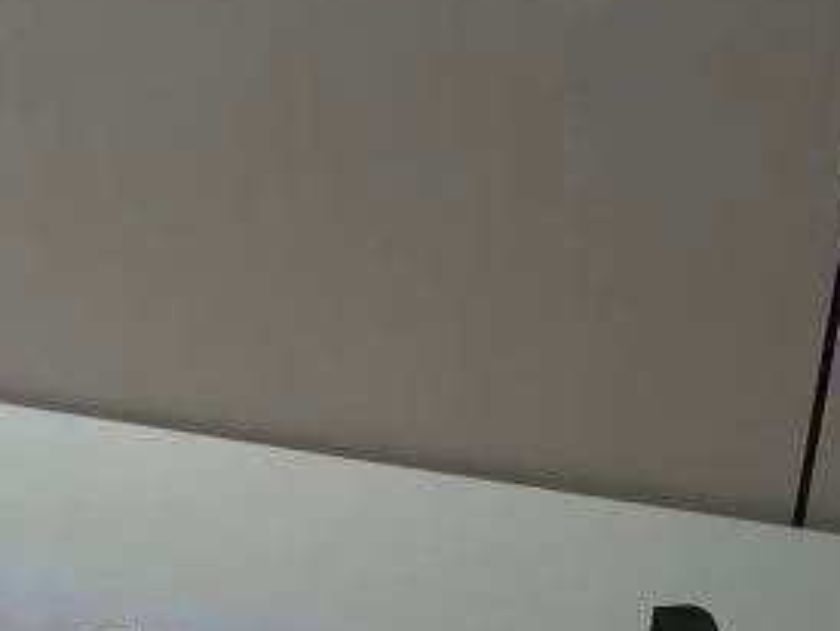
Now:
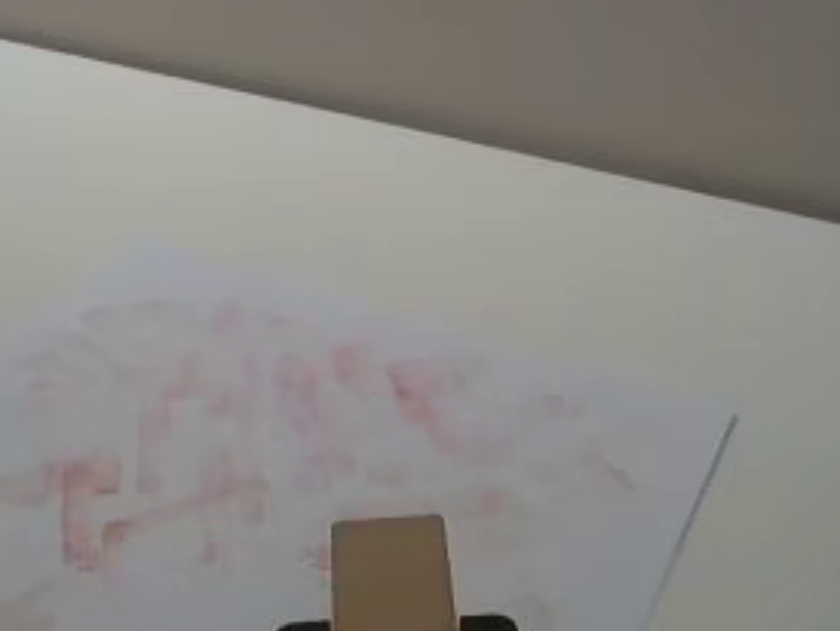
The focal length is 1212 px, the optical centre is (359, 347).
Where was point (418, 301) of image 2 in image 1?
[222, 593]
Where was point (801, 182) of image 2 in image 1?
[523, 459]
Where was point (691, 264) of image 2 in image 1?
[441, 538]
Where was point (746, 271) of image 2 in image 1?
[484, 539]
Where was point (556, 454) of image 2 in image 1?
out of view
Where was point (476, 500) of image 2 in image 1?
out of view
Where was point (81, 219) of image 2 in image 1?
out of view
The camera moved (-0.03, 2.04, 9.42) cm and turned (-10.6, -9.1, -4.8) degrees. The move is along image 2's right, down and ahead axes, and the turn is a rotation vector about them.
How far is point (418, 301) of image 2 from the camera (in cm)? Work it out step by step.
Match in image 1: (222, 593)
Lens distortion: small
Corrected for the turn = (222, 593) rotated by (10.6, 9.1, 4.8) degrees = (406, 361)
Shift in y = 361 − 301 = 60 px
Pixels from centre = 361 − 347 = 14 px
Depth = (focal length × move down − pixels from centre × move ahead) ÷ shift = (1212 × 2.04 − 14 × 9.42) ÷ 60 = (2472.48 − 131.88) ÷ 60 = 2340.6 ÷ 60 = 39.0 cm
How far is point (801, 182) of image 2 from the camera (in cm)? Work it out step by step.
Match in image 1: (523, 459)
Lens distortion: small
Corrected for the turn = (523, 459) rotated by (10.6, 9.1, 4.8) degrees = (724, 256)
Shift in x = 724 − 801 = -77 px
Pixels from centre = 724 − 359 = 365 px
Depth = (focal length × move right − pixels from centre × move ahead) ÷ shift = (1212 × (-0.03) − 365 × 9.42) ÷ (-77) = (-36.36 − 3438.3) ÷ (-77) = -3474.66 ÷ (-77) = 45.1 cm
